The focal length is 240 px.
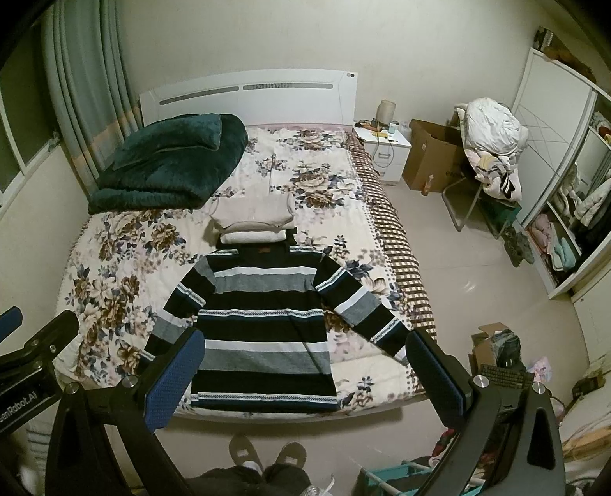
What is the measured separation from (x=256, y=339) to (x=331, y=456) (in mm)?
712

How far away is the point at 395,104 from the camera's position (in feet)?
5.511

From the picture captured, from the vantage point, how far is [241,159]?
1.355 meters

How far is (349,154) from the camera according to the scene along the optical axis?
144.1cm

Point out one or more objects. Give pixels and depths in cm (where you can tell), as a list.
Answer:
- wardrobe [572, 183]
- cardboard box [431, 155]: 170.9 cm
- nightstand [380, 147]: 168.6 cm

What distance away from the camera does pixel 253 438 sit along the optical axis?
2.691ft

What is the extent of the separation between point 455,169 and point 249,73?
6.209ft

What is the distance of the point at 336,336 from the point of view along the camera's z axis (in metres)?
0.728

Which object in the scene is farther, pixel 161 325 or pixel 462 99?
pixel 462 99

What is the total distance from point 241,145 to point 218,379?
1.292m

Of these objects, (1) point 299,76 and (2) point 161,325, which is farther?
(1) point 299,76

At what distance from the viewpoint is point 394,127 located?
178.5 cm

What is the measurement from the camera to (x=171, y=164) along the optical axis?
1.027 meters

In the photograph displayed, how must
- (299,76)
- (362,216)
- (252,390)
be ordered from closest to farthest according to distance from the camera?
(252,390), (362,216), (299,76)

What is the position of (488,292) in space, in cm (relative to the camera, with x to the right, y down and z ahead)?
(136.2, 31.1, 138.0)

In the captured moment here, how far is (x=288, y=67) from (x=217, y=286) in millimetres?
1643

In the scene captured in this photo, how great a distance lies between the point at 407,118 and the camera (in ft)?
5.966

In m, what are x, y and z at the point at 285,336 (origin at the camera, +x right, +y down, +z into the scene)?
(-0.064, 0.277, 0.712)
